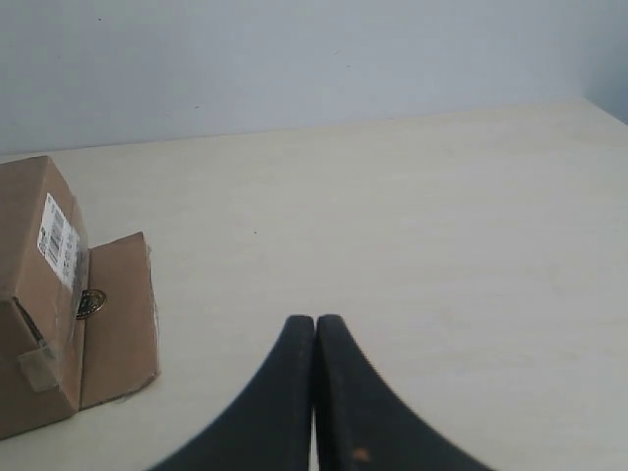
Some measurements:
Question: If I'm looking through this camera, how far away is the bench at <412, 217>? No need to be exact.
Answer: 49 cm

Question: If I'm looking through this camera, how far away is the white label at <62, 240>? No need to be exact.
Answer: 36 cm

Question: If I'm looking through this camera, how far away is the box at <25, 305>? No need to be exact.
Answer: 27 cm

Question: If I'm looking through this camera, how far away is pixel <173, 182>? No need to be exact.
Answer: 58 cm

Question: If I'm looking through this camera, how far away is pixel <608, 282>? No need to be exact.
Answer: 39 cm

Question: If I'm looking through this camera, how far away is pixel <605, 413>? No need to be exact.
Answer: 30 cm

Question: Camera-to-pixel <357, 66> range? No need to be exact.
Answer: 65 cm

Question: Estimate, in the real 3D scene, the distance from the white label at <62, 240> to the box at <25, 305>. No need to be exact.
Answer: 10 cm

